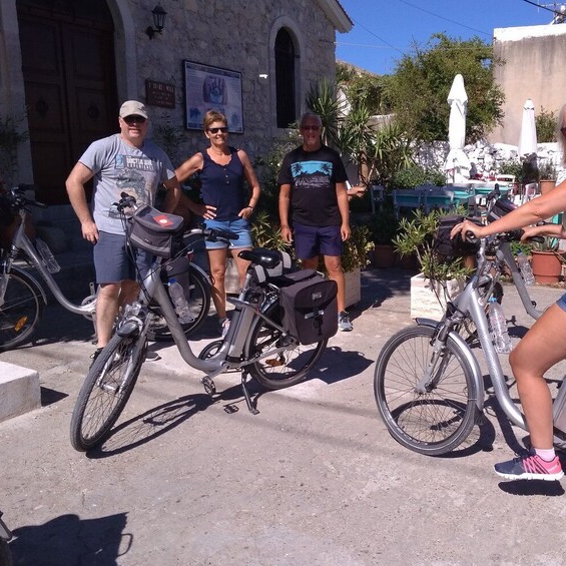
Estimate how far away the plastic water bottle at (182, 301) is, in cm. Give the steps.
Endpoints: (173, 277), (188, 324)
Real span ≈ 32.2 cm
Span in pixels = √((188 - 173)² + (324 - 277)²) = 49 px
Focal length ≈ 660 px
Depth = focal length × real span / span in pixels = 660 × 32.2 / 49 = 433.7 cm
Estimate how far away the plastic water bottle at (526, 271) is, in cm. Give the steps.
Endpoints: (520, 252), (529, 286)
Real span ≈ 24.5 cm
Span in pixels = √((529 - 520)² + (286 - 252)²) = 35 px
Depth = focal length × real span / span in pixels = 660 × 24.5 / 35 = 462.0 cm
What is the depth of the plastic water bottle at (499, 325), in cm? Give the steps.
Endpoints: (490, 297), (506, 353)
Real span ≈ 30.8 cm
Span in pixels = √((506 - 490)² + (353 - 297)²) = 58 px
Depth = focal length × real span / span in pixels = 660 × 30.8 / 58 = 350.5 cm
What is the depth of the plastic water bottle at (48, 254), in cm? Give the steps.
Endpoints: (36, 238), (56, 273)
Real span ≈ 32.6 cm
Span in pixels = √((56 - 36)² + (273 - 238)²) = 40 px
Depth = focal length × real span / span in pixels = 660 × 32.6 / 40 = 537.9 cm
